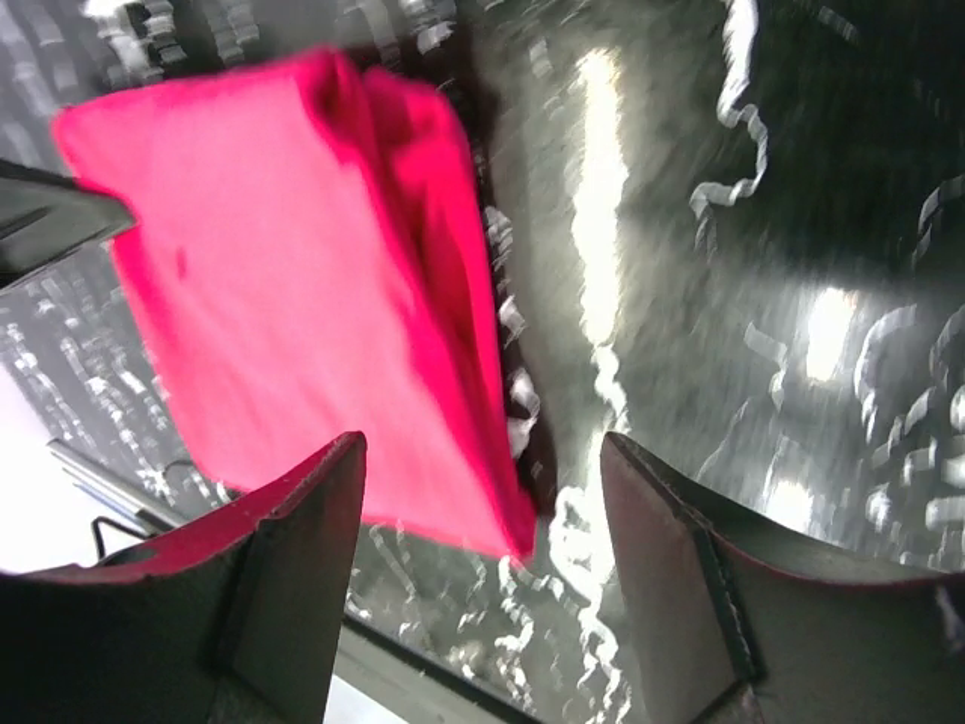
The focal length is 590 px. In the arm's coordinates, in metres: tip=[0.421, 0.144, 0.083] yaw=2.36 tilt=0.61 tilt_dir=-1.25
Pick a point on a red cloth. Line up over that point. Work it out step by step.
Red cloth: at (303, 264)
Spot straight below the gripper: (597, 320)
Gap right in the picture: about -0.107 m
Gap up in the picture: about 0.006 m
Picture right, in the arm's axes = (cos(yaw), sin(yaw)) = (cos(2.36), sin(2.36)) = (-0.710, 0.704)
Picture up, in the arm's axes = (-sin(yaw), cos(yaw)) = (-0.704, -0.710)
Move = gap right * picture right + gap up * picture up = -0.107 * (-0.710, 0.704) + 0.006 * (-0.704, -0.710) = (0.072, -0.080) m
Goal = tip + move = (0.421, 0.144) + (0.072, -0.080) = (0.493, 0.064) m
Distance to move = sqrt(0.072^2 + (-0.080)^2) = 0.108 m
Lined up before the move (within 0.02 m)? 0.108 >= 0.02, so no
